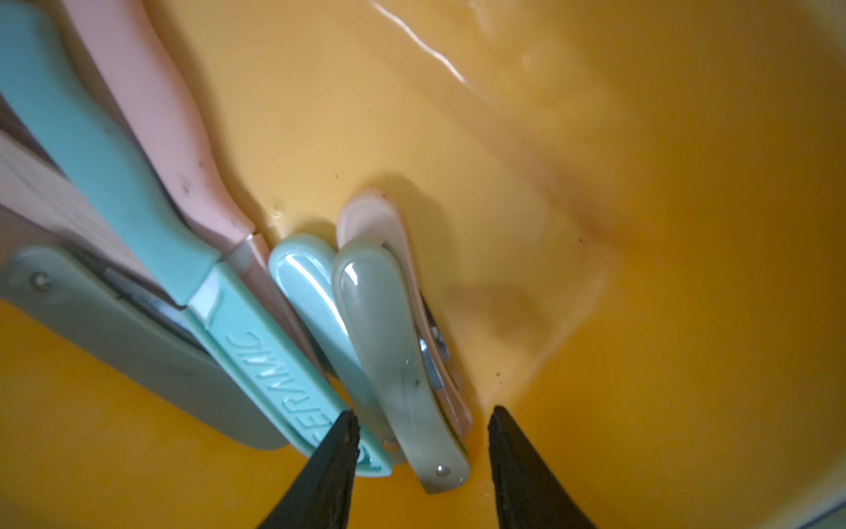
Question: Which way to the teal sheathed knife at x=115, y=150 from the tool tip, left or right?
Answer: Left for the teal sheathed knife at x=115, y=150.

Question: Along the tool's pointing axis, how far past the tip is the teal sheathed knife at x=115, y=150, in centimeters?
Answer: Roughly 2.3 centimeters ahead of the tips.

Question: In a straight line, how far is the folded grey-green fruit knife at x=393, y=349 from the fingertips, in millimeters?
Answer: 26 millimeters, roughly.

